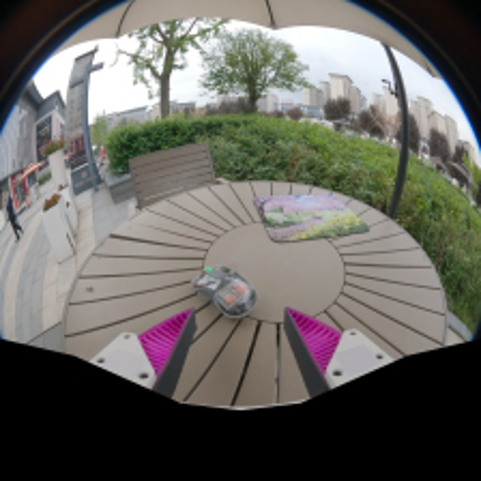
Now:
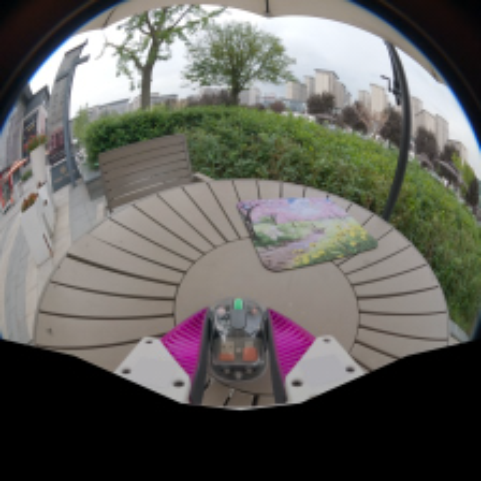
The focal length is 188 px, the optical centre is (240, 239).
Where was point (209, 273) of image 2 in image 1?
[229, 243]
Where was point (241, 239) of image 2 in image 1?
[255, 222]
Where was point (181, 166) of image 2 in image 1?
[205, 171]
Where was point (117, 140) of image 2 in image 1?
[139, 147]
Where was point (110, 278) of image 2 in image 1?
[151, 248]
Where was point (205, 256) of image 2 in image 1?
[226, 233]
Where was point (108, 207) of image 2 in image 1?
[138, 206]
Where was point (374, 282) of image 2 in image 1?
[362, 255]
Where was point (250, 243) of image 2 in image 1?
[261, 225]
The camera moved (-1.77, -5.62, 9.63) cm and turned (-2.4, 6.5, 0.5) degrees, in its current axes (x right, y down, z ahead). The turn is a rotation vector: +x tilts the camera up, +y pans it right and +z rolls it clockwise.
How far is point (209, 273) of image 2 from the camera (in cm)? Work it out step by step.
In image 1: (229, 243)
Lens distortion: small
With the camera's turn undone = (229, 243) rotated by (2.4, -6.5, -0.5) degrees = (207, 235)
Parallax in y = 235 - 273 = -38 px
Pixels from centre = 235 - 239 = -4 px
Depth = (focal length * move down - pixels from centre * move ahead) / parallax = (188 * (-5.62) - (-4) * 9.63) / (-38) = (-1056.56 - (-38.52)) / (-38) = -1018.04 / (-38) = 26.8 cm
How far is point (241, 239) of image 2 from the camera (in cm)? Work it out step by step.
In image 1: (255, 222)
Lens distortion: small
With the camera's turn undone = (255, 222) rotated by (2.4, -6.5, -0.5) degrees = (233, 214)
Parallax in y = 214 - 239 = -25 px
Pixels from centre = 214 - 239 = -25 px
Depth = (focal length * move down - pixels from centre * move ahead) / parallax = (188 * (-5.62) - (-25) * 9.63) / (-25) = (-1056.56 - (-240.75)) / (-25) = -815.81 / (-25) = 32.6 cm
